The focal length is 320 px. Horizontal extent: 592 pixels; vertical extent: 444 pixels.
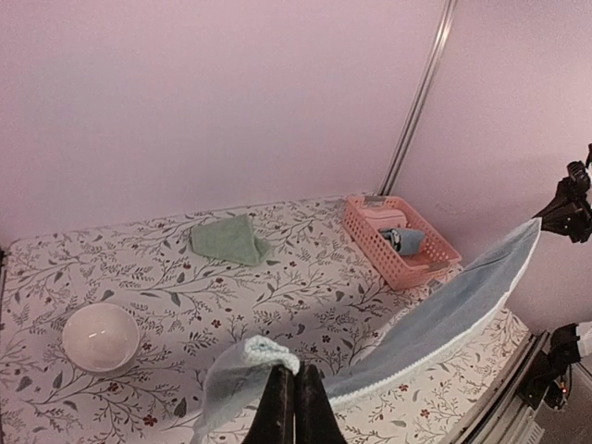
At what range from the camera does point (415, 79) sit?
35.08 inches

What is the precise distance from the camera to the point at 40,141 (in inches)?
17.93

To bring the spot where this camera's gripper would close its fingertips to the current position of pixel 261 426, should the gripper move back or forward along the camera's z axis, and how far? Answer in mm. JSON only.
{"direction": "back", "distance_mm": 33}

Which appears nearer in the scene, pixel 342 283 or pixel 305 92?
pixel 342 283

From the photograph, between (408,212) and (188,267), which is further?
(408,212)

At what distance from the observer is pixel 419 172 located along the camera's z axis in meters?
1.00

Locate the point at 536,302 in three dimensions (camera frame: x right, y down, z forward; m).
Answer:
(0.683, 0.239, 0.680)

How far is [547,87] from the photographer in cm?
58.8

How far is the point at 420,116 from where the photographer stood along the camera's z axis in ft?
3.14

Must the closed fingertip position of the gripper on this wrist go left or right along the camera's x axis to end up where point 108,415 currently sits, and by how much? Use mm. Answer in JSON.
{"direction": "left", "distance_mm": 255}

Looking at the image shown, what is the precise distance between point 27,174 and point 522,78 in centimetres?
119.9

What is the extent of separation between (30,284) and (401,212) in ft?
3.09

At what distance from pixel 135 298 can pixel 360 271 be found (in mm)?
491

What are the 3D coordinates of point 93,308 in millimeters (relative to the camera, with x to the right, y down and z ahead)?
(-300, 136, 397)

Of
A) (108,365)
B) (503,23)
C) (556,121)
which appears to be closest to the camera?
(108,365)

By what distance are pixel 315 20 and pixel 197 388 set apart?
2.481ft

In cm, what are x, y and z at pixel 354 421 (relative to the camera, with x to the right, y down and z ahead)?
(9.5, 31.4, 41.1)

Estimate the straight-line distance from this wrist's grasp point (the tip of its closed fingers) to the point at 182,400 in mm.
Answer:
391

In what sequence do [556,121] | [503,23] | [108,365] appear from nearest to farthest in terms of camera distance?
[108,365] → [556,121] → [503,23]

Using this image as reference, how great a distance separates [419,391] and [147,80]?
762mm

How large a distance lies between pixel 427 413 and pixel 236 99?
72.3cm

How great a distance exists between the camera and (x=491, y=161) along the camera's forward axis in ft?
2.54

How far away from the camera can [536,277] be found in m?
0.68

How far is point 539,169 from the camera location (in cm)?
65.1

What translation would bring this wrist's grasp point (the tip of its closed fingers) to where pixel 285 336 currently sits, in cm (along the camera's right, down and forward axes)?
(-1.4, 15.5, 43.2)

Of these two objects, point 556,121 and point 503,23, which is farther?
point 503,23

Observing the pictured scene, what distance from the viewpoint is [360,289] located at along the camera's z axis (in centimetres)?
66.8
